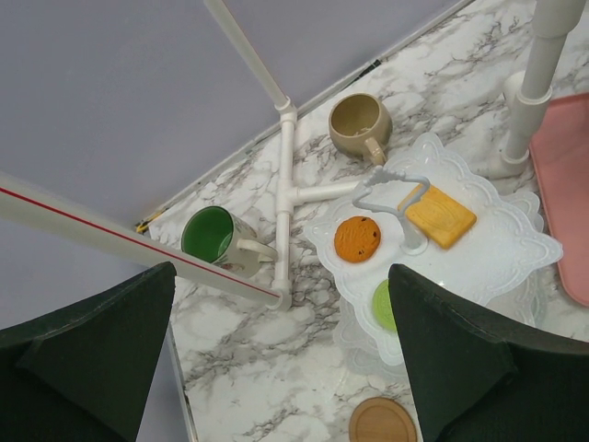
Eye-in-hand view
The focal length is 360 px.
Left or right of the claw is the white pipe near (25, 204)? left
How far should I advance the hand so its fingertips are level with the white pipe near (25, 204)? ~7.2 centimeters
